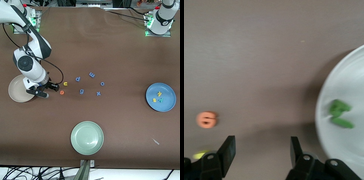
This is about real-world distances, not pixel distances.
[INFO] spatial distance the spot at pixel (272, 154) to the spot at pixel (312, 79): 134mm
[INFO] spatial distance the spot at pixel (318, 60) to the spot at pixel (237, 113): 144mm
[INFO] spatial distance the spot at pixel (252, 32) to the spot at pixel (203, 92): 117mm
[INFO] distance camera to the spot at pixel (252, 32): 208mm
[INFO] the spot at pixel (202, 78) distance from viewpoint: 218mm
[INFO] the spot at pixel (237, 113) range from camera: 223mm
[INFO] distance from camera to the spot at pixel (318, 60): 210mm
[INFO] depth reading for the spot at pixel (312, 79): 214mm
